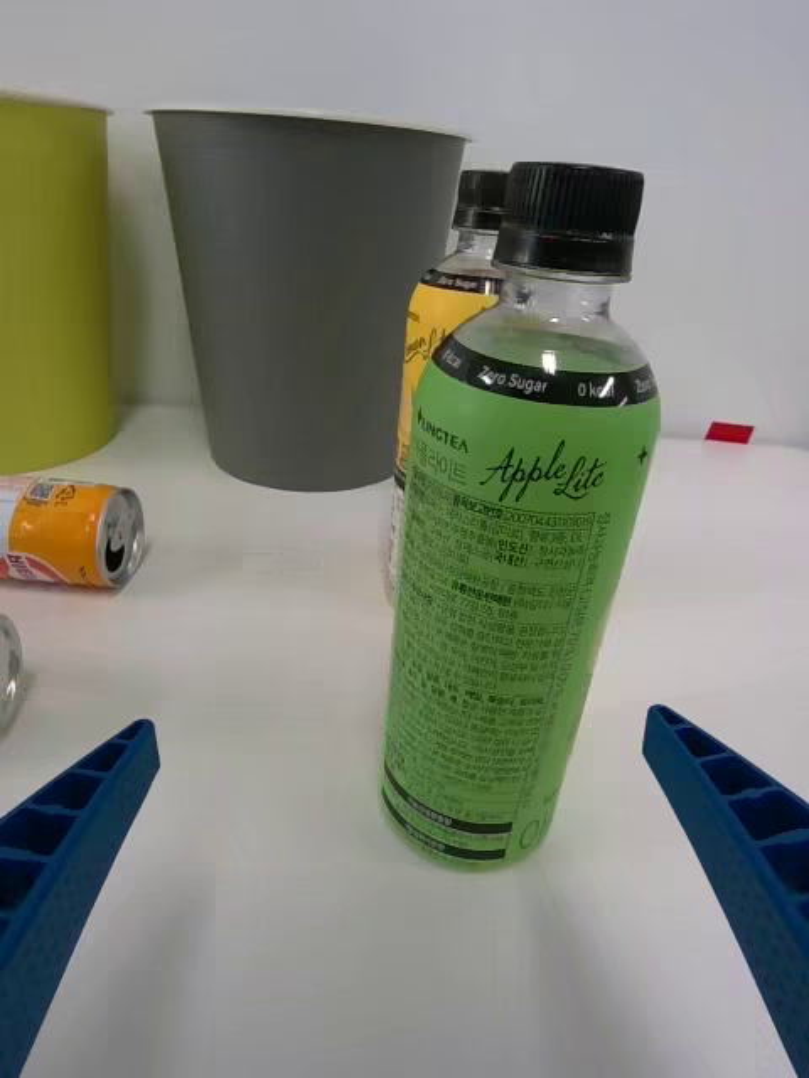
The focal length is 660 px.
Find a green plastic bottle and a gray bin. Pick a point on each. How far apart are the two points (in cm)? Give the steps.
Green plastic bottle: at (516, 590), depth ≈ 16.3 cm
Gray bin: at (302, 295), depth ≈ 39.4 cm
Difference across the image ≈ 18.1 cm
Depth difference = 39.4 - 16.3 = 23.1 cm
Total distance = sqrt(difference across the image^2 + depth difference^2) = sqrt(18.1^2 + 23.1^2) = 29.3 cm
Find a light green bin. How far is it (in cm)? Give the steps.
Pixel: (53, 278)
Edges: (59, 103), (59, 464)
Size in the image = 464 - 103 = 361 px
Physical size ≈ 22.5 cm
Depth = focal length * physical size / size in the image = 660 * 22.5 / 361 = 41.1 cm
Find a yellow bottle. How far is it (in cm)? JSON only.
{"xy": [435, 319], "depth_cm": 26.9}
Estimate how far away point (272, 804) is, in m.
0.237
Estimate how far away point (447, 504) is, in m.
0.161
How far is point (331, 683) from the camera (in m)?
0.295
